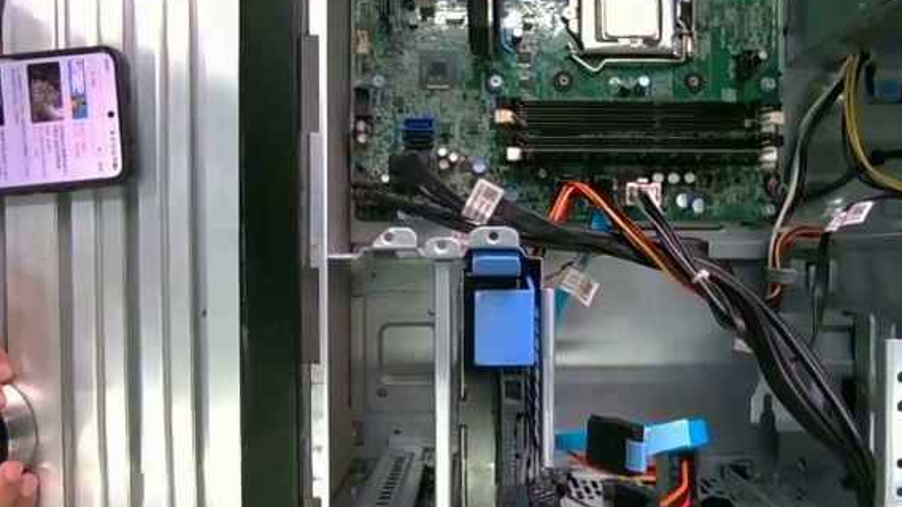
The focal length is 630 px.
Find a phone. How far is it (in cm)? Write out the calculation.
Location: (54, 105)
Edges: (52, 51), (57, 189)
Span in pixels = √((57 − 52)² + (189 − 51)²) = 138 px
True span ≈ 7.9 cm
Depth = focal length × true span ÷ span in pixels = 630 × 7.9 ÷ 138 = 36.1 cm
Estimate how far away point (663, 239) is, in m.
0.31
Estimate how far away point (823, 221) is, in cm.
36.7
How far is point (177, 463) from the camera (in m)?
0.37
